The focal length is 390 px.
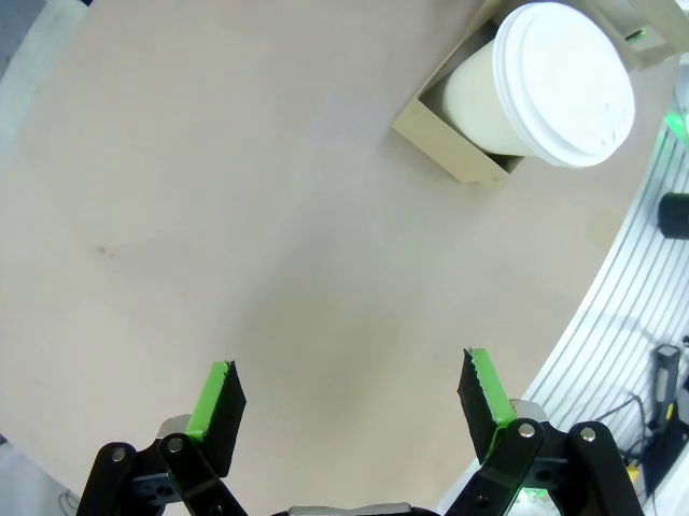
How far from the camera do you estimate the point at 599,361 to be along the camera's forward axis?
0.506 metres

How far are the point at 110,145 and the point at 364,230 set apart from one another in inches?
9.87

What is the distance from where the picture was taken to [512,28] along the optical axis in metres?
0.148

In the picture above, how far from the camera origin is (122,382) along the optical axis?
0.334m

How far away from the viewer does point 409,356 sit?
1.141ft

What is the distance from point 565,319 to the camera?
14.03 inches

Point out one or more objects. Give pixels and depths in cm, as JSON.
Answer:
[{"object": "cup", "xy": [560, 87], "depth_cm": 15.3}]

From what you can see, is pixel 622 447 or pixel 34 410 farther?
pixel 622 447

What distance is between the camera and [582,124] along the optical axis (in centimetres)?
15.8

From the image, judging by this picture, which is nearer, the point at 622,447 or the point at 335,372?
the point at 335,372

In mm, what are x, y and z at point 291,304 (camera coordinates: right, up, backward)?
(-46, -36, -336)

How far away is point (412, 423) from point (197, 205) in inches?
11.24

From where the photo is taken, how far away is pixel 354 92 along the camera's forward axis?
0.318 metres

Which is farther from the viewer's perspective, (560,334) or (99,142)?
(560,334)

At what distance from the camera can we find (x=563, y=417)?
514 mm

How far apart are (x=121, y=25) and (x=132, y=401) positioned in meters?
0.380

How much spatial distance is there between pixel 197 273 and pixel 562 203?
35.1cm

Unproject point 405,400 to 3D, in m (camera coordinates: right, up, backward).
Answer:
(0.058, -0.130, -0.353)
